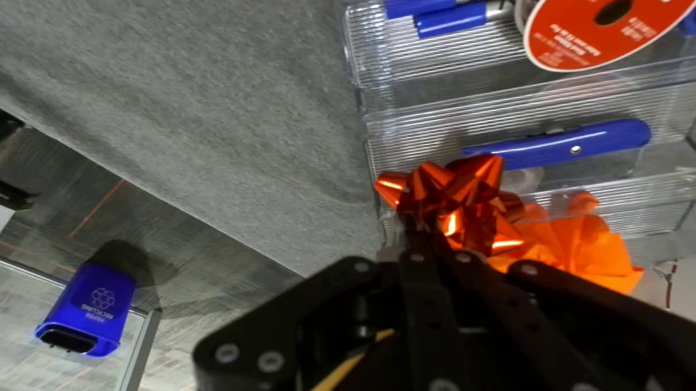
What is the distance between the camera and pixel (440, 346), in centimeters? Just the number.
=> 8.0
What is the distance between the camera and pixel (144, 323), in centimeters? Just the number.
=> 207.5
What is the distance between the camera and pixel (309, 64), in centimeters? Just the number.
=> 31.2
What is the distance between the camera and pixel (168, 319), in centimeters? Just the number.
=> 212.4
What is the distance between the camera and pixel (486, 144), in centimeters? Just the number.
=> 31.8
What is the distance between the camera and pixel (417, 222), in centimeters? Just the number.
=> 15.7
